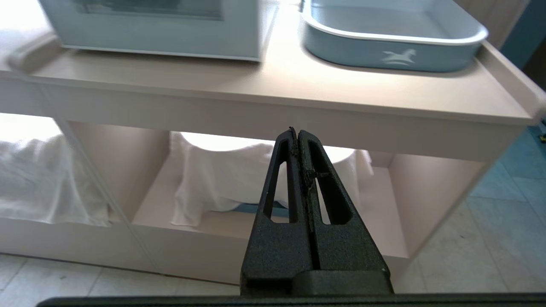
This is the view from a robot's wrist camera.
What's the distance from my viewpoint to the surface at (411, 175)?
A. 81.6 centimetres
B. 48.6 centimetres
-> A
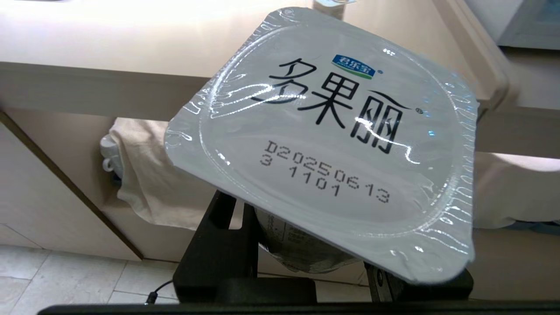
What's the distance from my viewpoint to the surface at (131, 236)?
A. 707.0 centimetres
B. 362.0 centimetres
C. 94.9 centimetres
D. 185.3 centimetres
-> C
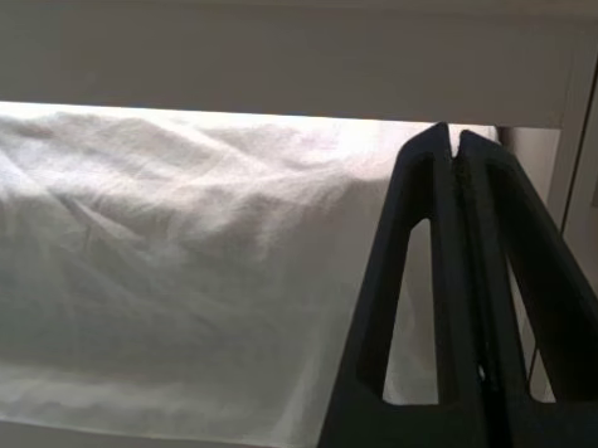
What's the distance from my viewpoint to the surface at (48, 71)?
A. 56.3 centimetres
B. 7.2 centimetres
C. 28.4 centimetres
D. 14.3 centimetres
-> A
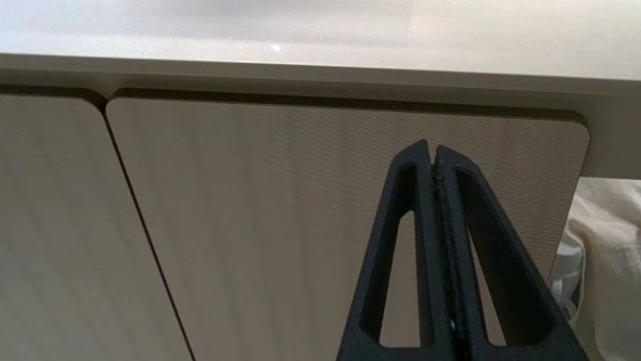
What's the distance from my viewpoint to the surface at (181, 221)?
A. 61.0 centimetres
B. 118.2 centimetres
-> A
